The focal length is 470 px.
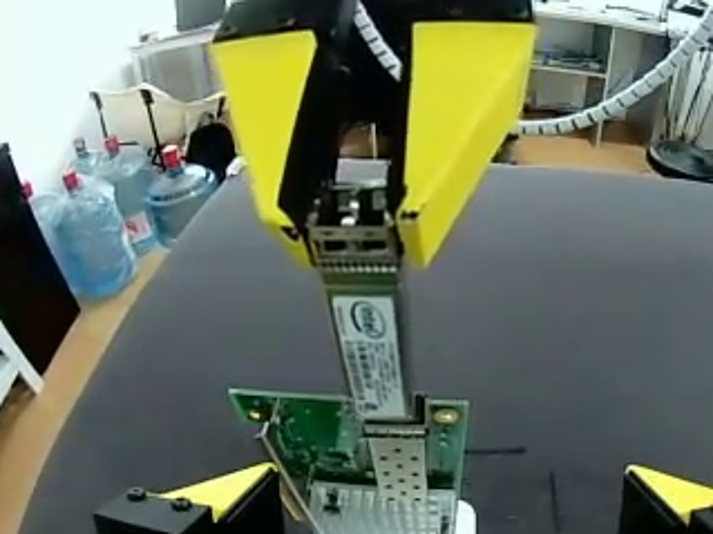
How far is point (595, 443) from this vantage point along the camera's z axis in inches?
9.63

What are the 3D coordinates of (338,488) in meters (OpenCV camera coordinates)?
(-0.008, 0.074, 0.147)

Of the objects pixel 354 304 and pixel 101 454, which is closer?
pixel 354 304

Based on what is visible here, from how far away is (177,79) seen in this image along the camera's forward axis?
2.80m

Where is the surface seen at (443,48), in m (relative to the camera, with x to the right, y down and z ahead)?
(0.018, -0.051, 0.099)

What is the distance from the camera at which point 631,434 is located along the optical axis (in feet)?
0.80

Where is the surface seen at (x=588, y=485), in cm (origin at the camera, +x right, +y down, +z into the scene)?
(12.9, 12.6, 22.4)

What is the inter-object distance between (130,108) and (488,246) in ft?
6.09

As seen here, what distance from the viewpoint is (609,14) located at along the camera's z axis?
1902 millimetres

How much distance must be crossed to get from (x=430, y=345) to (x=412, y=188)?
0.824 ft

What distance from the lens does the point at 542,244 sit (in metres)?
0.40

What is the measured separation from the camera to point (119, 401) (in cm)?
31.5

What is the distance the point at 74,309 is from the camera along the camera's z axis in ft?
5.20

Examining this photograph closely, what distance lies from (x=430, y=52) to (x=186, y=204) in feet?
4.91

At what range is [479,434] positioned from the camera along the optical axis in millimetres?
265

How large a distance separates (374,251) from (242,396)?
6.3cm

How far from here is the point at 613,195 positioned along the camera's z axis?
0.46 metres

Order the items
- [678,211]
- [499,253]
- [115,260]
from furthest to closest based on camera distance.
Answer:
1. [115,260]
2. [678,211]
3. [499,253]

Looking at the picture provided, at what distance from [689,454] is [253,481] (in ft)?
0.89

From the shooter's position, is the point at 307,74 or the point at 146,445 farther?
the point at 146,445

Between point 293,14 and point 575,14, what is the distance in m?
2.38

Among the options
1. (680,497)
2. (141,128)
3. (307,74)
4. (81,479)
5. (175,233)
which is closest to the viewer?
(680,497)

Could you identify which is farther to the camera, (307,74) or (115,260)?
(115,260)
